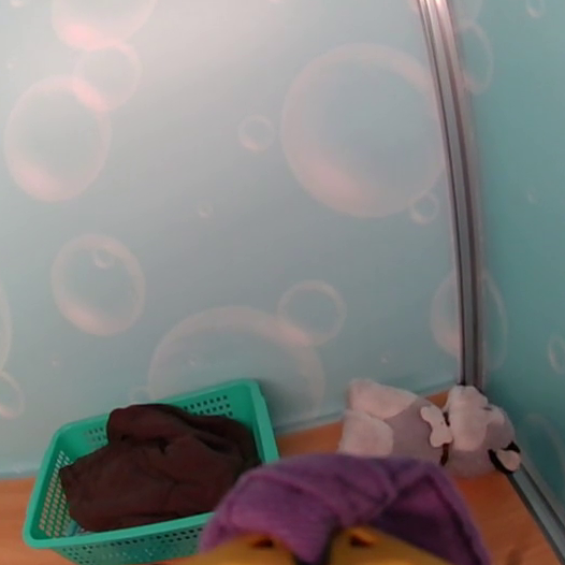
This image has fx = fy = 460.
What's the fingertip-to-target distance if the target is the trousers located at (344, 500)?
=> 1.3cm
